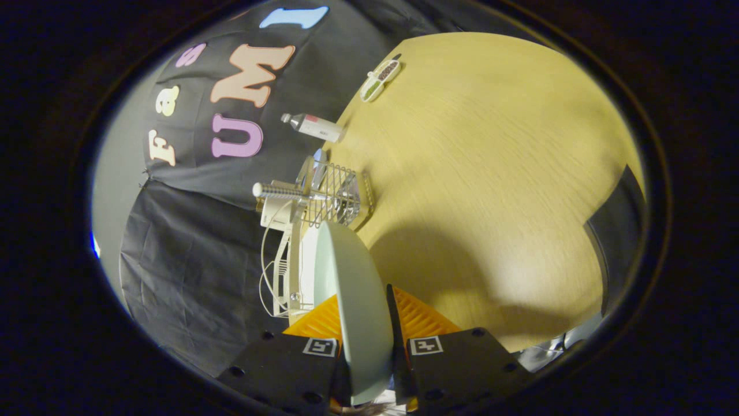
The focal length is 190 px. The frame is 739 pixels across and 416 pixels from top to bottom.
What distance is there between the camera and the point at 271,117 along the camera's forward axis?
2.210 feet

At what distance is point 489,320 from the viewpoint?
9.8cm

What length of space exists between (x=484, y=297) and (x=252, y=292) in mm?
1140

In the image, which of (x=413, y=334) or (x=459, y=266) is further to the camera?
(x=459, y=266)

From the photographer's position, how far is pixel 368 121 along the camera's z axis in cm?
35.8

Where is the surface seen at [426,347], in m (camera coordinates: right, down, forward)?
(0.022, 0.063, 0.058)

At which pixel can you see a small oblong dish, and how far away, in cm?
(380, 80), 33.7 cm

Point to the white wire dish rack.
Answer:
(282, 253)

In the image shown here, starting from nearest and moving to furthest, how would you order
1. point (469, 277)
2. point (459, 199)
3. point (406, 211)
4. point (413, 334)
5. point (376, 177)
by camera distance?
point (413, 334) → point (469, 277) → point (459, 199) → point (406, 211) → point (376, 177)

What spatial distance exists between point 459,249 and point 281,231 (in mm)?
1165

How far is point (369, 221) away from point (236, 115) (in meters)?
0.924

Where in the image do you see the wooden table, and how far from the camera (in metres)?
(490,173), 0.128 metres

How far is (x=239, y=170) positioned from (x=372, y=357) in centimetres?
119.1

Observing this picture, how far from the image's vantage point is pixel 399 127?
254mm

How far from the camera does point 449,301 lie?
134mm

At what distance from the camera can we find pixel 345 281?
3.57 inches

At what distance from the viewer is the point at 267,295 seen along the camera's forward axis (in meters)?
0.849

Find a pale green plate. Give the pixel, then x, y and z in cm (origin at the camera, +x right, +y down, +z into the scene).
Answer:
[351, 289], at (-1.1, 4.2, 8.8)

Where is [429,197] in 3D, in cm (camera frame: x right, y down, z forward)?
(5.5, -2.0, 18.4)

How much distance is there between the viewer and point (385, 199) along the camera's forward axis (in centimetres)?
24.3

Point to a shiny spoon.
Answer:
(346,203)

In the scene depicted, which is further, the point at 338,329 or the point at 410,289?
the point at 410,289

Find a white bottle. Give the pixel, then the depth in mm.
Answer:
(314, 127), 440 mm
